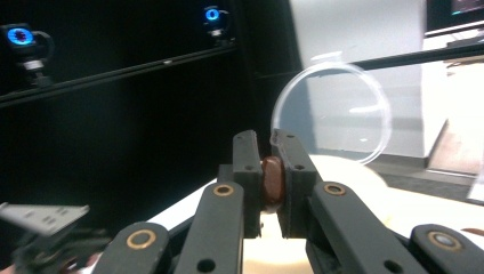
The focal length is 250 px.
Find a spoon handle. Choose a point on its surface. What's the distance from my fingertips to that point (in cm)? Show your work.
Where the fingertips would meet: at (261, 151), depth ≈ 11.2 cm
Spoon handle: at (272, 182), depth ≈ 8.6 cm
Ahead = object depth - fingertip depth = 8.6 - 11.2 = -2.6 cm
Right of the fingertips ≈ 0.2 cm
Down from the fingertips ≈ 0.9 cm
Distance = sqrt(ahead^2 + right^2 + down^2) = sqrt((-2.6)^2 + 0.2^2 + 0.9^2) = 2.8 cm
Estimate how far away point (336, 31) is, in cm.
163.0
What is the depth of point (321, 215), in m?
0.066
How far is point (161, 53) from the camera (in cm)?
124.6
